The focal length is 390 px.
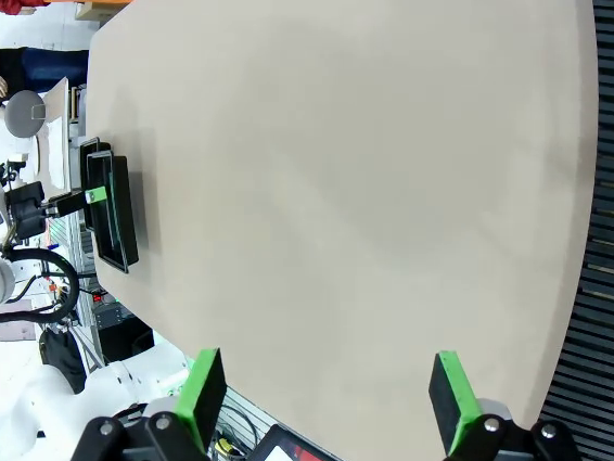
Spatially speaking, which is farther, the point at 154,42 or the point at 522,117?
the point at 154,42

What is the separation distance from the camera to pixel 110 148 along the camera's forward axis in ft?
2.183

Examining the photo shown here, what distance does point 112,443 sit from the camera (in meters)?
0.082

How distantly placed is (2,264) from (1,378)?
9.177 feet

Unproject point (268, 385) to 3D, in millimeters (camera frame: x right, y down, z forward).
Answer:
(-47, 185, 439)

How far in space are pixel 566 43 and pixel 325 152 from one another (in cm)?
21.0

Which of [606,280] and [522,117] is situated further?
[522,117]

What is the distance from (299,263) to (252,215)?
0.080m

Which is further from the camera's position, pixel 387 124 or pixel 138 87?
pixel 138 87

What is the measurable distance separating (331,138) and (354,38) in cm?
8.7

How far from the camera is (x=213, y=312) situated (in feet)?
1.622

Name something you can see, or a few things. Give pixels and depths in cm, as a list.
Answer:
- rack (112, 214): 61.0 cm

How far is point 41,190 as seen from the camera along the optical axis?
1.817ft

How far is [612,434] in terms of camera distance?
0.167 meters

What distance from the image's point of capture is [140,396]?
0.785 meters

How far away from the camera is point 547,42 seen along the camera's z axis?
19.1 centimetres

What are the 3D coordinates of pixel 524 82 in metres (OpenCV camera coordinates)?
(0.137, -0.096, 0.208)

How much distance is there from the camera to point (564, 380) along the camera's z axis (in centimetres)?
19.2
